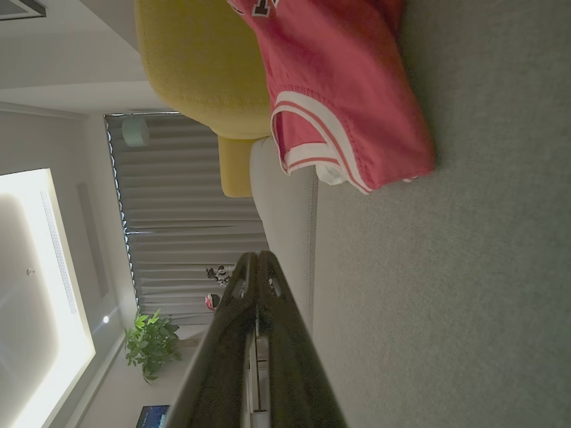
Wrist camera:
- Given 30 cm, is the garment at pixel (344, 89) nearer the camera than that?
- yes
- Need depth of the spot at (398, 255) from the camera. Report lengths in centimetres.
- The camera is separated from the spot at (398, 255) by 21.4 cm.
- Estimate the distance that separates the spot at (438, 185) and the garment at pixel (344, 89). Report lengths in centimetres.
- The Euclidean distance from the spot at (438, 185) to the garment at pixel (344, 89) measures 8.7 cm.
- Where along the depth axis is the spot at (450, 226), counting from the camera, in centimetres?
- Seen from the camera, the spot at (450, 226) lies at a depth of 16.9 cm.
